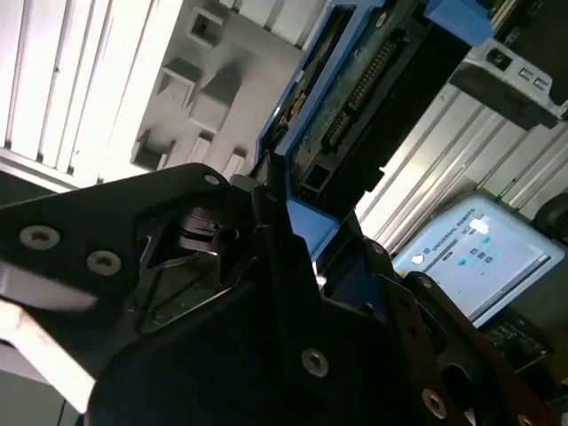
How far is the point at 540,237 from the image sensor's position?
0.509 meters

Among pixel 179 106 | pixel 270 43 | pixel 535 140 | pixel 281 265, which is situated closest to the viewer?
pixel 281 265

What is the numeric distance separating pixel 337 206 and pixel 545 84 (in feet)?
1.304

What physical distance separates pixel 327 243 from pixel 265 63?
327 millimetres

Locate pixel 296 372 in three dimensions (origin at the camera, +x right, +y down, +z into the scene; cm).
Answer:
(0.3, 2.8, 6.0)

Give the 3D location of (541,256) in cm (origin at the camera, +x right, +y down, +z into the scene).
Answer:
(39.1, 6.9, 52.4)

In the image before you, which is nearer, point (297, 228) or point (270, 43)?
point (297, 228)

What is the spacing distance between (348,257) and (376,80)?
0.062m

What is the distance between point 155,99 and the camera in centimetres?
43.2

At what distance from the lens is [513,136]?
465 mm

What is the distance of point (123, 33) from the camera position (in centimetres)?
39.4

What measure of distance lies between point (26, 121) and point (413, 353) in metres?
0.528

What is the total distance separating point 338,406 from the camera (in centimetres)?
6.4

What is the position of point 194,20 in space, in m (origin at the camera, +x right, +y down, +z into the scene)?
(-0.094, -0.206, 0.377)

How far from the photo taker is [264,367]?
0.065m

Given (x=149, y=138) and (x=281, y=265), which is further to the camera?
(x=149, y=138)

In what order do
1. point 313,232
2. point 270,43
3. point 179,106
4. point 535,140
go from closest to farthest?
point 313,232 < point 270,43 < point 179,106 < point 535,140

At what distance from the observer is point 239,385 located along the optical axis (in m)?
0.061

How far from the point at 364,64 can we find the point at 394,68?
1.4 cm

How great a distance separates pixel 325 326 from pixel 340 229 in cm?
6.9

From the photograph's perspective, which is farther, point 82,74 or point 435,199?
point 435,199

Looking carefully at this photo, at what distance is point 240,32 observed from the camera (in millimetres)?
390

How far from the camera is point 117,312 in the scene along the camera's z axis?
0.065m
